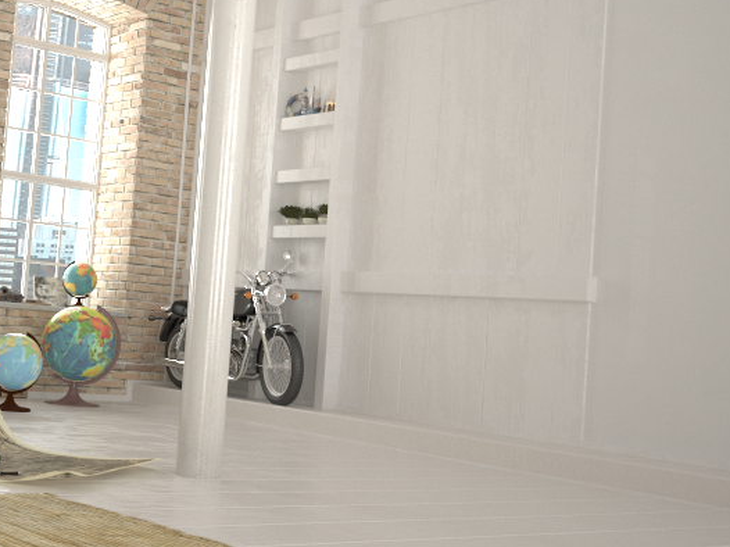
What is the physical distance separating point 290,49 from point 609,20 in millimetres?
3255

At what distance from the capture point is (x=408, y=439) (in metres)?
9.09

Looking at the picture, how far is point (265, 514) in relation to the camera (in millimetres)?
5368

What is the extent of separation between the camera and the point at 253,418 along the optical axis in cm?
1033

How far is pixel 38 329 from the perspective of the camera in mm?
10936

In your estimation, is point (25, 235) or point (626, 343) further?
point (25, 235)

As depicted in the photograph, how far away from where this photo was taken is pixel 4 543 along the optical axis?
4.02m

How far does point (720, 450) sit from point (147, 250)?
571 cm

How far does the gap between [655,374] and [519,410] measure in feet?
3.54

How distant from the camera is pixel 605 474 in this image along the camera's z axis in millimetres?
7940

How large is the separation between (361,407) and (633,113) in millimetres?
3196

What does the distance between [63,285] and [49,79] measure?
79.7 inches

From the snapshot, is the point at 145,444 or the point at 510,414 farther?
the point at 510,414

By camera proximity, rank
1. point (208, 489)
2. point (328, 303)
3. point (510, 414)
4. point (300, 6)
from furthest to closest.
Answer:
1. point (300, 6)
2. point (328, 303)
3. point (510, 414)
4. point (208, 489)

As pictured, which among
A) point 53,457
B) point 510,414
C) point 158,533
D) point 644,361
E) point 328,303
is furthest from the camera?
point 328,303

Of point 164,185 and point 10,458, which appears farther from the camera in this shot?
point 164,185

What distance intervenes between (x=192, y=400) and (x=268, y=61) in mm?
5750

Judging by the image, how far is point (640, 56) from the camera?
8715mm

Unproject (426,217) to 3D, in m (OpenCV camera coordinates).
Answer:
(0.46, -0.44, 9.92)

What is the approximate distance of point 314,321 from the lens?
10.7m

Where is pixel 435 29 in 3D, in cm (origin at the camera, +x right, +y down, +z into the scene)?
(54, -193, 1003)

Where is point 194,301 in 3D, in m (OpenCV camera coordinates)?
(-0.88, 0.15, 6.41)

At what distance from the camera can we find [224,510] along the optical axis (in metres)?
5.36
